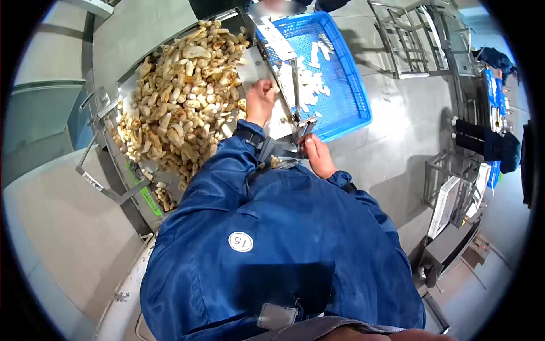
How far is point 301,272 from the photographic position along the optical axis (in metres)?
0.17

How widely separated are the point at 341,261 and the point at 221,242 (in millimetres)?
152

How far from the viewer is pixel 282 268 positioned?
173 mm

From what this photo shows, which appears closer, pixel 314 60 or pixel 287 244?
pixel 287 244

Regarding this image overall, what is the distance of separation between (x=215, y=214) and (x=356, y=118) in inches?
31.29

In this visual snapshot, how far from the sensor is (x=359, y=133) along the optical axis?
1321 millimetres

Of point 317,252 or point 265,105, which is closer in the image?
point 317,252

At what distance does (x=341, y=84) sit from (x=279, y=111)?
433 millimetres

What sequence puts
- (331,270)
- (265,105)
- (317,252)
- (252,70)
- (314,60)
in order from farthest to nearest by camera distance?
(314,60) → (252,70) → (265,105) → (317,252) → (331,270)

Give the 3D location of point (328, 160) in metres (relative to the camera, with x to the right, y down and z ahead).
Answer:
(0.154, -0.009, 0.429)

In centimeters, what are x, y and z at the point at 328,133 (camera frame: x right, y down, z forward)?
(28.9, -14.7, 78.5)

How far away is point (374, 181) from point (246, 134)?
1.49m

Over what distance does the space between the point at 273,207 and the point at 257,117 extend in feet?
0.81

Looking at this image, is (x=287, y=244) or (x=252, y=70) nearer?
(x=287, y=244)

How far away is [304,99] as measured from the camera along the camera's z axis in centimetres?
74.1

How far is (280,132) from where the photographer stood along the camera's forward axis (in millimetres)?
535

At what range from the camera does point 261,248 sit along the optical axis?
0.20 metres

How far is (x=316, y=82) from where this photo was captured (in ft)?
2.38

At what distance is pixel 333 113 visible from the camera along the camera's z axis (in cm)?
76.7

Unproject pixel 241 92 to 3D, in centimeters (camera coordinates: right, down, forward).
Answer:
(-8.4, -22.7, 51.6)

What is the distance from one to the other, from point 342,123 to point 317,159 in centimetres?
46.0

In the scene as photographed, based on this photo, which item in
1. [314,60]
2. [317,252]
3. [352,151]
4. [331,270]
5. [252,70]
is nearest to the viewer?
[331,270]

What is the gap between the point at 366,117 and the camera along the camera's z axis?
72.5 centimetres
